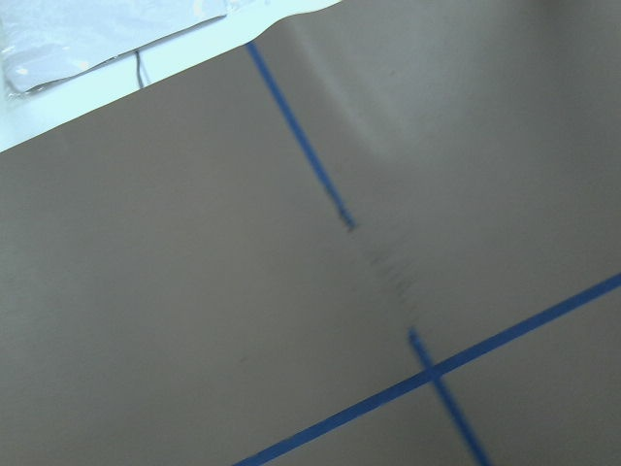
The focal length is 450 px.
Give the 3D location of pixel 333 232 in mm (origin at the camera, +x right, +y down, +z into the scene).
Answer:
(21, -3, 432)

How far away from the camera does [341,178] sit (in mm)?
449

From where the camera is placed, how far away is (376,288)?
41.2cm

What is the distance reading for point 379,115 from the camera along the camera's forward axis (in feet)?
1.53

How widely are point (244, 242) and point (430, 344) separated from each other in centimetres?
19.6

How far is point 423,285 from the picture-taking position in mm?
408

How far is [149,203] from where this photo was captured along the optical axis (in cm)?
46.3

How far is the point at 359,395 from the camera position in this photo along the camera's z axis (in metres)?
0.39

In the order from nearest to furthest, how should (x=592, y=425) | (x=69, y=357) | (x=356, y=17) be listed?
(x=592, y=425) < (x=69, y=357) < (x=356, y=17)

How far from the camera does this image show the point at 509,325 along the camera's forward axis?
39.0 centimetres

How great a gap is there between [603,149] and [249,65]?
1.216ft

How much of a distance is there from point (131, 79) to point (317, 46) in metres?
0.30

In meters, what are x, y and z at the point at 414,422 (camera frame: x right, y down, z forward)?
(0.086, 0.155, 0.374)

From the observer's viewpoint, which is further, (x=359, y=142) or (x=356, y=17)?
(x=356, y=17)

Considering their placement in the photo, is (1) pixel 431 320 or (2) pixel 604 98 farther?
(2) pixel 604 98

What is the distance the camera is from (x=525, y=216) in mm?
418

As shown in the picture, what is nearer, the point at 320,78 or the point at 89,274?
the point at 89,274

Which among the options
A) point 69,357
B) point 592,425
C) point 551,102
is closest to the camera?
point 592,425

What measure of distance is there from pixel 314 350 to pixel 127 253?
0.686ft

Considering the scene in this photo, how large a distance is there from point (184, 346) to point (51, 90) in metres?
0.47

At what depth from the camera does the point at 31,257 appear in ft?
1.50

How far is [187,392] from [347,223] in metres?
0.21

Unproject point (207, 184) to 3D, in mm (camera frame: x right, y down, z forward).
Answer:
(-106, -52, 462)
